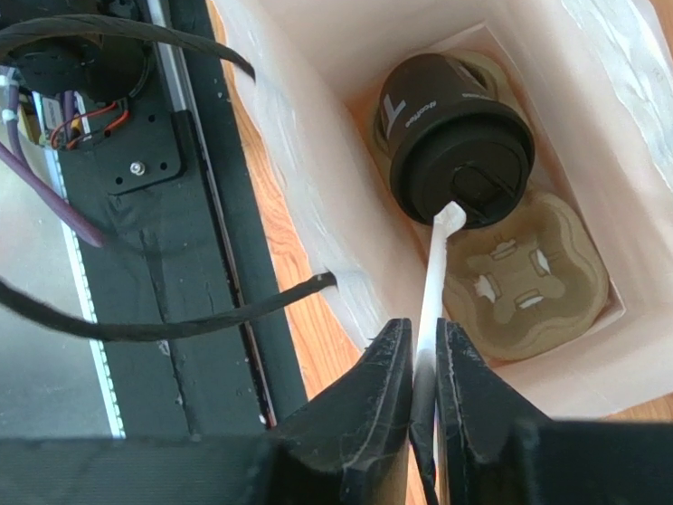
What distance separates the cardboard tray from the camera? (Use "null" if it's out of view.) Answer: About 398 millimetres.
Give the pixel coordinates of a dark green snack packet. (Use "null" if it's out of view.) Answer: null
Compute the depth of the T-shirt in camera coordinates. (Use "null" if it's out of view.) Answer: null
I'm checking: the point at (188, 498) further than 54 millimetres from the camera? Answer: No
